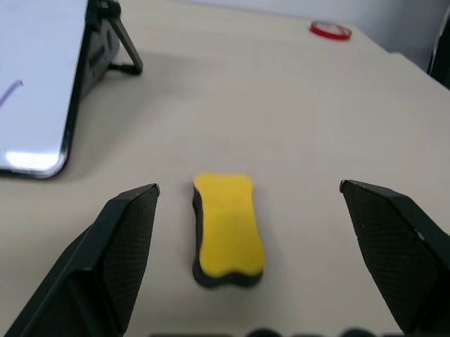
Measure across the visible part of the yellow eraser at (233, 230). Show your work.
True size ≈ 3.5 cm
Edge pixels: (196, 230), (257, 230)
Size in the image = 257 - 196 = 61 px
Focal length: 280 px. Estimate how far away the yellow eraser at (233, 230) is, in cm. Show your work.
Depth = focal length · true size / size in the image = 280 · 3.5 / 61 = 16.1 cm
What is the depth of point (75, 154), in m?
0.205
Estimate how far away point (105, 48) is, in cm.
25.3
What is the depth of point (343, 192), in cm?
10.4
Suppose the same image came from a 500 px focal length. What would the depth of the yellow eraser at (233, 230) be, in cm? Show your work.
Depth = focal length · true size / size in the image = 500 · 3.5 / 61 = 28.7 cm
